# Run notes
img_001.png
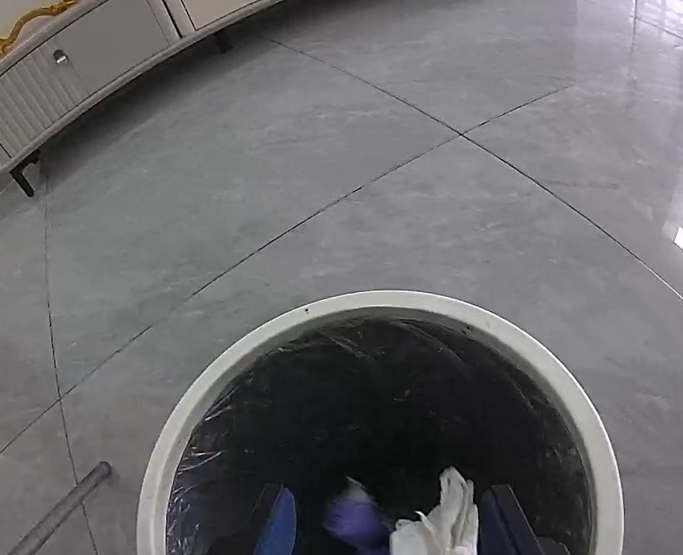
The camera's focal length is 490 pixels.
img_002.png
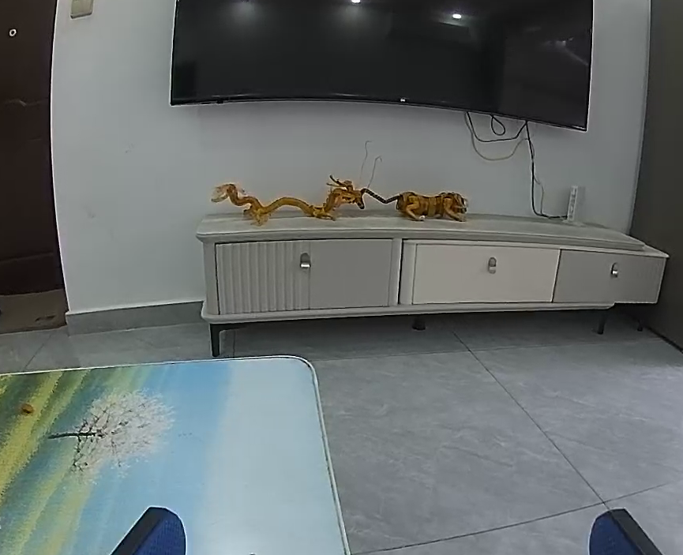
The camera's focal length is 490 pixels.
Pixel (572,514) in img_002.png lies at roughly 842 mm from the camera.
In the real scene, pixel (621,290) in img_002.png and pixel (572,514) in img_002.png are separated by 1209 mm, point to point.
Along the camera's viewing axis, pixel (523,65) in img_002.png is 1646 mm out.
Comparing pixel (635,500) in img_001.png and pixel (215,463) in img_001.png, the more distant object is pixel (635,500) in img_001.png.
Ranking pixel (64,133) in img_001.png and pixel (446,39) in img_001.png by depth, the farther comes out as pixel (64,133) in img_001.png.
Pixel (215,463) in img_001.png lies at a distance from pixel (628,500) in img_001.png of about 386 mm.
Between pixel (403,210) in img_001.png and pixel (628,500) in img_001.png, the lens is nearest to pixel (628,500) in img_001.png.
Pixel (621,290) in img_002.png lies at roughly 1748 mm from the camera.
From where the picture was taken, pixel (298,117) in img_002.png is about 1638 mm away.
